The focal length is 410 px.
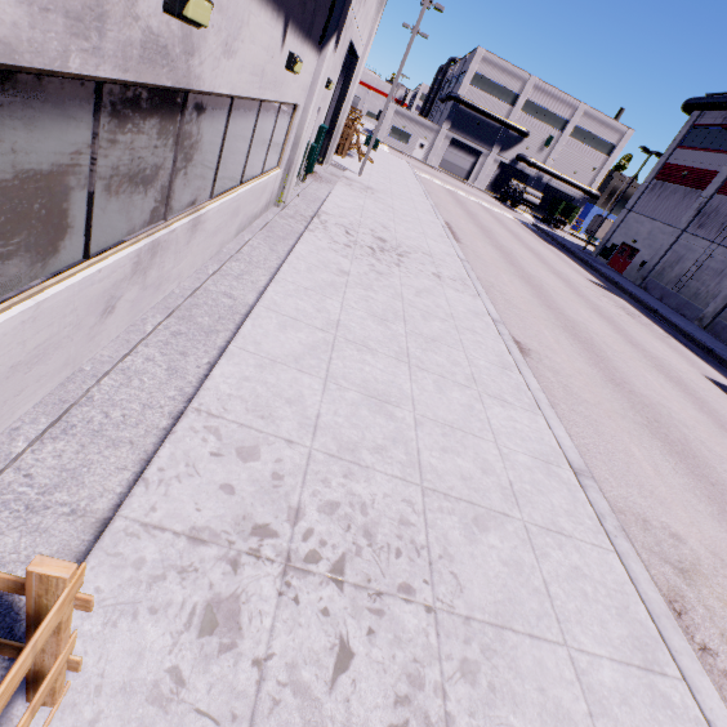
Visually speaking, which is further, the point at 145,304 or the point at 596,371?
the point at 596,371

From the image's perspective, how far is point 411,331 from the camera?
24.9 ft

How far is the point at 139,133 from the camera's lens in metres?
3.61

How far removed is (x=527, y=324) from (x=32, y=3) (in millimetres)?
12113

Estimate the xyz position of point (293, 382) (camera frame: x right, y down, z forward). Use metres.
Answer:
(-0.85, 0.22, 4.95)

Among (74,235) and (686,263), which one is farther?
(686,263)

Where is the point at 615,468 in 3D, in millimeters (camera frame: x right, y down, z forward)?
(4285, 1781, 7091)

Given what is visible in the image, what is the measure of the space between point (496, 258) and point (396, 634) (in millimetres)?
18589

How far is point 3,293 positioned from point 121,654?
240cm

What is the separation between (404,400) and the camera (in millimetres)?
5622

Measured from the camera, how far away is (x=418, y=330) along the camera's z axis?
7772mm

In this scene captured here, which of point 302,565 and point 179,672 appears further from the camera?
point 302,565

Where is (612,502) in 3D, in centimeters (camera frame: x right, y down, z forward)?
(370, 205, 620)

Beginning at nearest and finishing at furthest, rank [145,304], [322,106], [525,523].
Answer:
[525,523]
[145,304]
[322,106]

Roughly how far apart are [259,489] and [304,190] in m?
12.8

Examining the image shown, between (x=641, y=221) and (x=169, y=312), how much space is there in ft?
143

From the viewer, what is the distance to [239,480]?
11.6ft

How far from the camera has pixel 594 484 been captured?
583 centimetres

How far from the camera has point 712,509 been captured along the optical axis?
7312mm

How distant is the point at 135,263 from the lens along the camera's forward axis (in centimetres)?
423

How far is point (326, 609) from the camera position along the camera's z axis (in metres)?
2.99

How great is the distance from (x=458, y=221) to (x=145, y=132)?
22911mm

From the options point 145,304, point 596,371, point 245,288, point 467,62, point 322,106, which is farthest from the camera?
point 467,62
